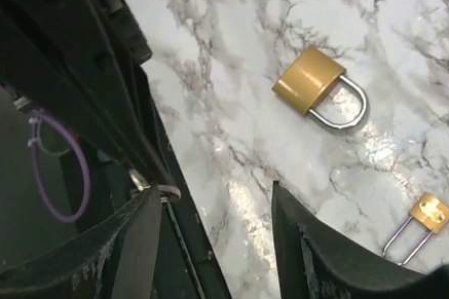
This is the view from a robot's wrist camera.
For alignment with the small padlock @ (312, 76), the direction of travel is right.
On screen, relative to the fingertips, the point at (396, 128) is higher.
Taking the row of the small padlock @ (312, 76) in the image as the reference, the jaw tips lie below it.
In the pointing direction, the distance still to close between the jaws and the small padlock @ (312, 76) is 25.1 centimetres.
